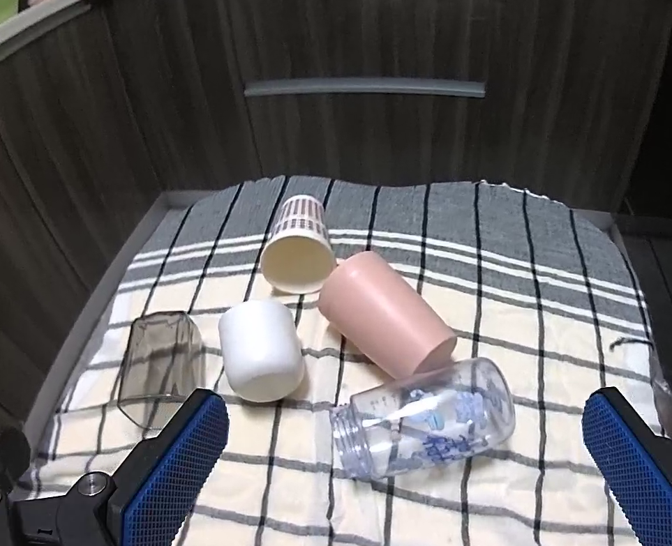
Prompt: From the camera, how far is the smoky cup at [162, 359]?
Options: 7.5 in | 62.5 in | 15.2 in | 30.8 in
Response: 15.2 in

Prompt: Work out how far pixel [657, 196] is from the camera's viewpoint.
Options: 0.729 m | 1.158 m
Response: 0.729 m

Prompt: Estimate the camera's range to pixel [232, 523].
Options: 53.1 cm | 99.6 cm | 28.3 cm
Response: 28.3 cm

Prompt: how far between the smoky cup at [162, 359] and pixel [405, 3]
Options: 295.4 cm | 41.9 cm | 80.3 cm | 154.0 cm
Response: 80.3 cm

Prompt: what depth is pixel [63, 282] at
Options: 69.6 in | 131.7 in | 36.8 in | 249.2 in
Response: 36.8 in

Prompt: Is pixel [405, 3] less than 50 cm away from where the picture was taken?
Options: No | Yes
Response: No

